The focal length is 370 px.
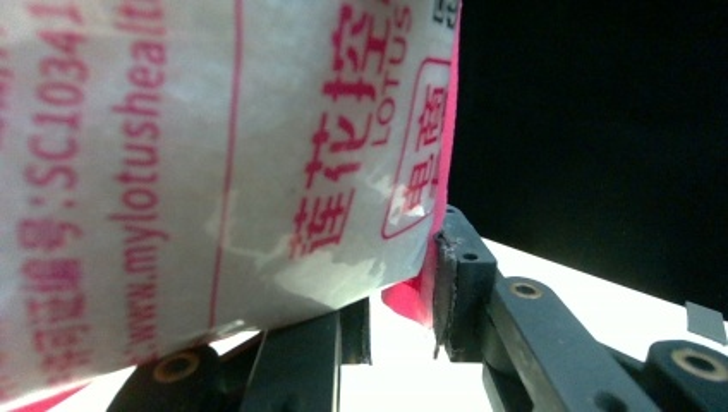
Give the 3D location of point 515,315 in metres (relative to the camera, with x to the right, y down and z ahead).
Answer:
(0.027, 0.019, 0.065)

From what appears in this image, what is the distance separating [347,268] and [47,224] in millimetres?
41

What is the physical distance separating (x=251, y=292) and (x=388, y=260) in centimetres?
2.7

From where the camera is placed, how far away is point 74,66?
0.035m

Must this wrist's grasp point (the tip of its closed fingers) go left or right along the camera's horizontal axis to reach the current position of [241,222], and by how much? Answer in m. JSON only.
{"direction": "left", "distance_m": 0.026}

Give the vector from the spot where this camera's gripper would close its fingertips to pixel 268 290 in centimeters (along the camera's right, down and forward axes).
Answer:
(-2.4, 0.6, -5.6)

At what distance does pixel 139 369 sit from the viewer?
2.24 inches

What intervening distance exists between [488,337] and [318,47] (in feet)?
0.210

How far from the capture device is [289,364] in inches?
2.18

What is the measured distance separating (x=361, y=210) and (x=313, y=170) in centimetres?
1.2

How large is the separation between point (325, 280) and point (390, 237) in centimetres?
1.4

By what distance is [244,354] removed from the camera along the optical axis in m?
0.065

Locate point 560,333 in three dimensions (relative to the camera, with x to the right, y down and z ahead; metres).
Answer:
(0.032, 0.021, 0.060)

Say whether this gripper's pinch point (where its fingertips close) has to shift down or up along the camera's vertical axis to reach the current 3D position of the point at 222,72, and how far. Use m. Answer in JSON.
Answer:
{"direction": "up", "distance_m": 0.022}

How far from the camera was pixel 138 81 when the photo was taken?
37 mm

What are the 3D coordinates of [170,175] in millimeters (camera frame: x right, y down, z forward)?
(-22, -3, 42)

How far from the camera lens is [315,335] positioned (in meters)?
0.061

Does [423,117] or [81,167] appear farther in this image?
[423,117]

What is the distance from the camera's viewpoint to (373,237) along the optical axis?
65 millimetres

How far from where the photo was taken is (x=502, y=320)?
69 millimetres

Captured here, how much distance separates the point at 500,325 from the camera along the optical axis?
6.9 centimetres

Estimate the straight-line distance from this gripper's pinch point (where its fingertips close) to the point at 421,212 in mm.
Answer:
43

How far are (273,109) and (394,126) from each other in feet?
0.063

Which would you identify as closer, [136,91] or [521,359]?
[136,91]
